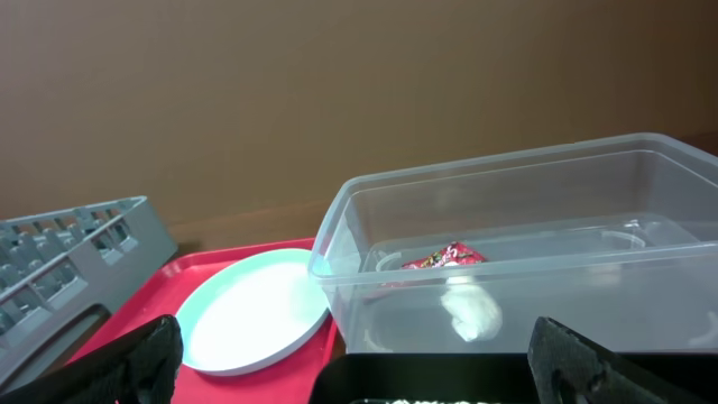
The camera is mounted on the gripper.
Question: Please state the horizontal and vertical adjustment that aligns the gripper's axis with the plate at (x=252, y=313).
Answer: Shift 11.4 cm left and 20.7 cm down.

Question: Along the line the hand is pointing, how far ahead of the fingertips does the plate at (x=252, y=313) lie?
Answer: Around 23.8 cm to go.

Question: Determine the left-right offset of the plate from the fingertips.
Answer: Maybe 11.4 cm left.

